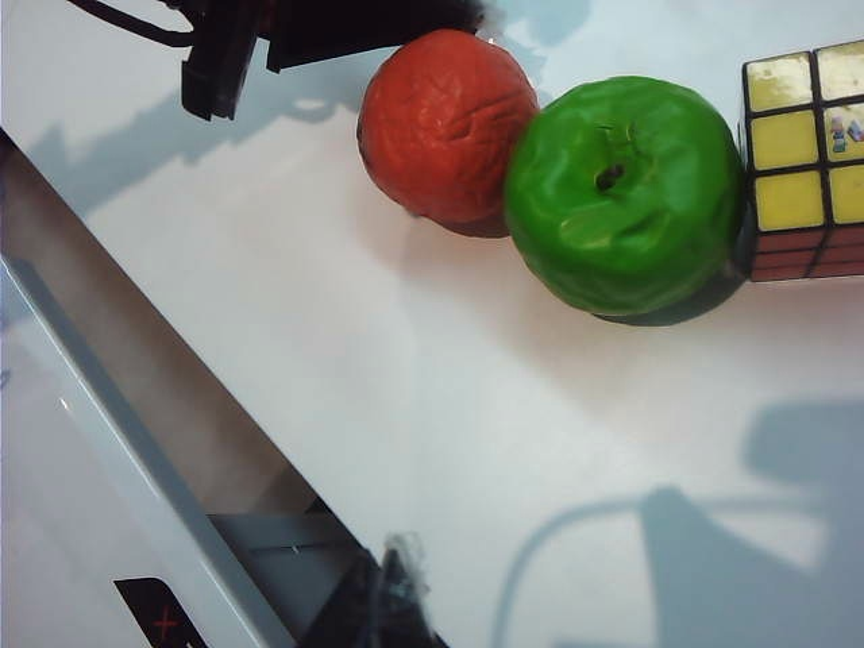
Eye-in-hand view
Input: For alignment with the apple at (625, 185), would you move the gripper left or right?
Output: Right.
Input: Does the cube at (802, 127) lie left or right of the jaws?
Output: Right.
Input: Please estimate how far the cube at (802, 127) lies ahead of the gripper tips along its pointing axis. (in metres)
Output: Approx. 0.123 m.
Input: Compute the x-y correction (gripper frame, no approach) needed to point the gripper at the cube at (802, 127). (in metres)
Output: 0.112 m right / 0.036 m up.
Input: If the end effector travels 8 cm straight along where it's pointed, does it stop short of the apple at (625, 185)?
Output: Yes.
